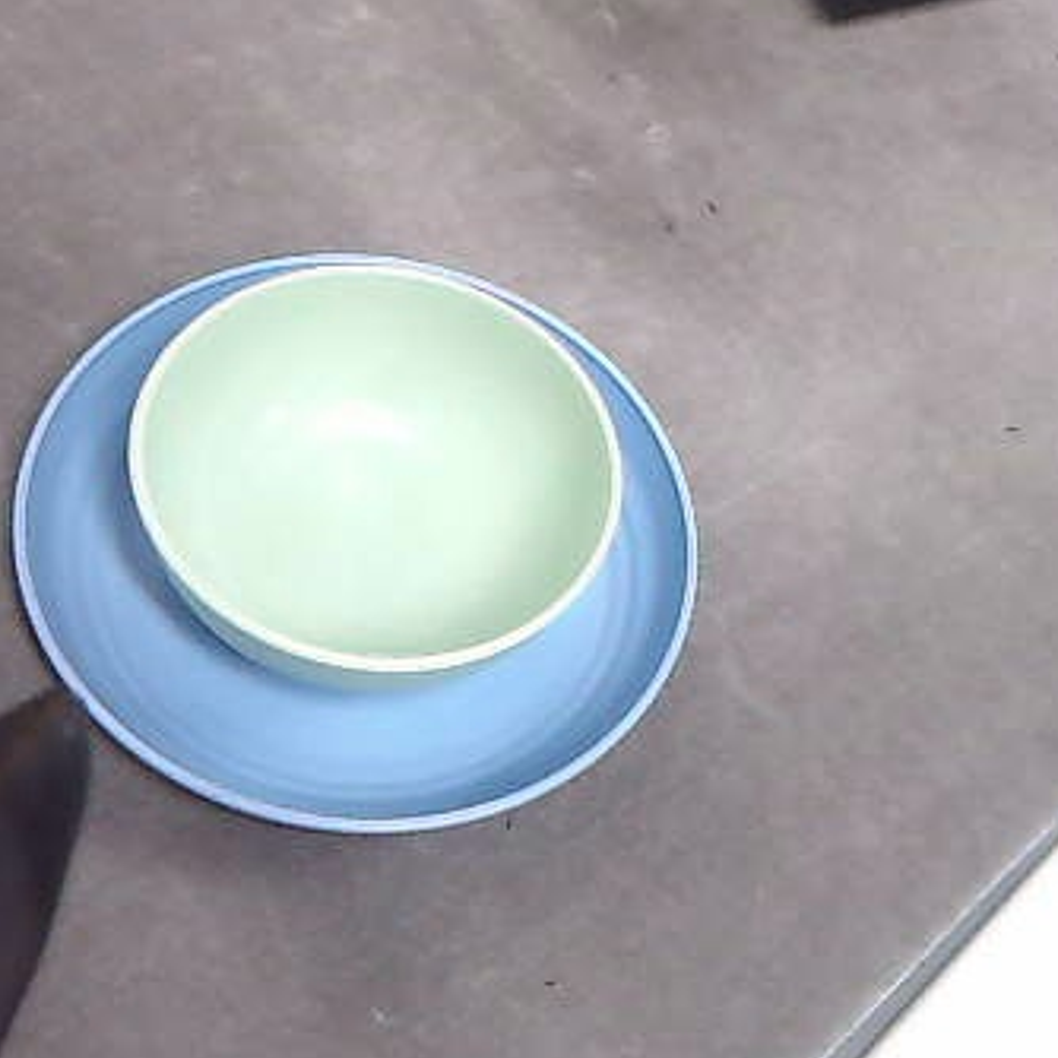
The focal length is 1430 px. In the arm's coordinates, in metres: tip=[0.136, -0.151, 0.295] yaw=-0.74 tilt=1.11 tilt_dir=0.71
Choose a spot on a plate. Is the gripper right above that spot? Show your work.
Plate: pixel (331, 742)
Spot straight below the gripper: below the picture
Gap right in the picture: about -0.021 m
Gap up in the picture: about 0.134 m
Picture right, in the arm's axes = (cos(yaw), sin(yaw)) = (cos(-0.74), sin(-0.74)) = (0.738, -0.674)
Picture up, in the arm's axes = (-sin(yaw), cos(yaw)) = (0.674, 0.738)
Move = gap right * picture right + gap up * picture up = -0.021 * (0.738, -0.674) + 0.134 * (0.674, 0.738) = (0.075, 0.113) m
New position = tip + move = (0.136, -0.151) + (0.075, 0.113) = (0.211, -0.038) m
Length of the move = sqrt(0.075^2 + 0.113^2) = 0.136 m
Lined up (within 0.02 m)? 0.136 >= 0.02, so no
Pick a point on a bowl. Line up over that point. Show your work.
Bowl: pixel (375, 464)
Spot straight below the gripper: below the picture
Gap right in the picture: about -0.020 m
Gap up in the picture: about 0.225 m
Picture right, in the arm's axes = (cos(yaw), sin(yaw)) = (cos(-0.74), sin(-0.74)) = (0.738, -0.674)
Picture up, in the arm's axes = (-sin(yaw), cos(yaw)) = (0.674, 0.738)
Move = gap right * picture right + gap up * picture up = -0.020 * (0.738, -0.674) + 0.225 * (0.674, 0.738) = (0.137, 0.180) m
New position = tip + move = (0.136, -0.151) + (0.137, 0.180) = (0.273, 0.029) m
Length of the move = sqrt(0.137^2 + 0.180^2) = 0.226 m
Lined up before the move (within 0.02 m)? 0.226 >= 0.02, so no
